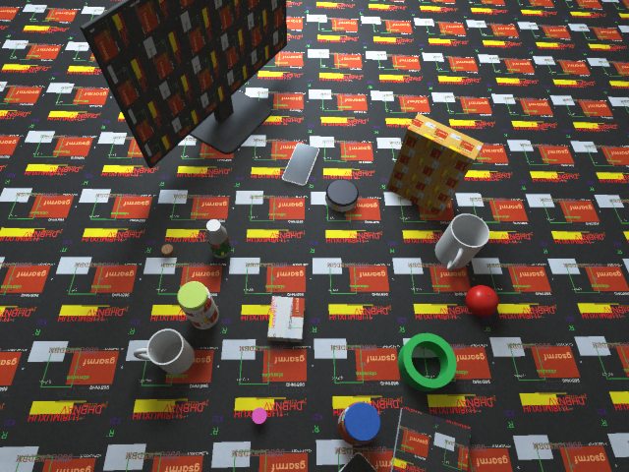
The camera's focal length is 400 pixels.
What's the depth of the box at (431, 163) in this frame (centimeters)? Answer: The camera is 92.4 centimeters from the box at (431, 163).
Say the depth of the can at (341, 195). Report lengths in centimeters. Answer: That's 102.2 centimeters.
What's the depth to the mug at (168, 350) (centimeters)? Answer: 84.1 centimeters.
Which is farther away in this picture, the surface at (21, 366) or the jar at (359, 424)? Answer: The surface at (21, 366).
